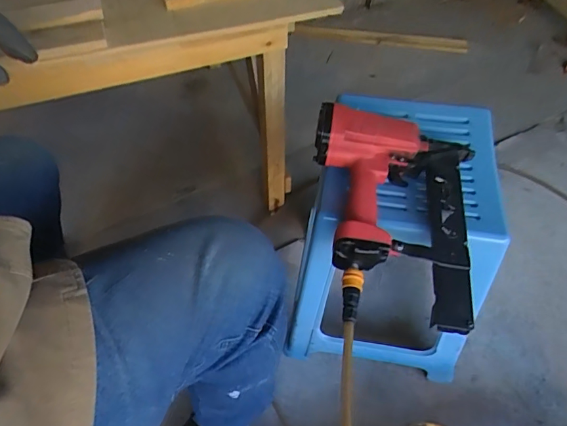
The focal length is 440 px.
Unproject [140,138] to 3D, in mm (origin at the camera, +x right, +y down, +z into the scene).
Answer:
(-490, -256, 1514)

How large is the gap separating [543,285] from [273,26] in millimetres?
907

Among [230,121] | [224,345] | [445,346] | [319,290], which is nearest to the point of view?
[224,345]

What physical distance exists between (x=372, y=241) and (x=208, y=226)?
0.692ft

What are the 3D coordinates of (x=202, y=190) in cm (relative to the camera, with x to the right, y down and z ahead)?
(-25.2, -7.0, 137.1)

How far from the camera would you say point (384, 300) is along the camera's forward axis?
1108 millimetres

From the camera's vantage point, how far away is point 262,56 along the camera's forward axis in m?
0.899

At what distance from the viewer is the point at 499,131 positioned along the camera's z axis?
1.563 meters

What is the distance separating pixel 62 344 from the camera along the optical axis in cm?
36.1

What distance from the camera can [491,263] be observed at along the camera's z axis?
0.656 metres

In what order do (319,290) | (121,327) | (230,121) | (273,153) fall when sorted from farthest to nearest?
(230,121) → (273,153) → (319,290) → (121,327)

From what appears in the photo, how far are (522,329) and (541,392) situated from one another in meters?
0.150

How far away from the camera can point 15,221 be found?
0.391m

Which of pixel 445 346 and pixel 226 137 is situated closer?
pixel 445 346

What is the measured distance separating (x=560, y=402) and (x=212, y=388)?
2.580ft

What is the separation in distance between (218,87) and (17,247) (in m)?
1.231

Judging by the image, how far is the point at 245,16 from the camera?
0.869m

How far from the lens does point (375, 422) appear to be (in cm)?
91.6

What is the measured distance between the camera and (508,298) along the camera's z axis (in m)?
1.095

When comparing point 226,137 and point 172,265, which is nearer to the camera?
point 172,265

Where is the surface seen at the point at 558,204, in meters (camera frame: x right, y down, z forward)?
(0.823, -0.025, 1.318)

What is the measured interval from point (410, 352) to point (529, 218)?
62.4 centimetres
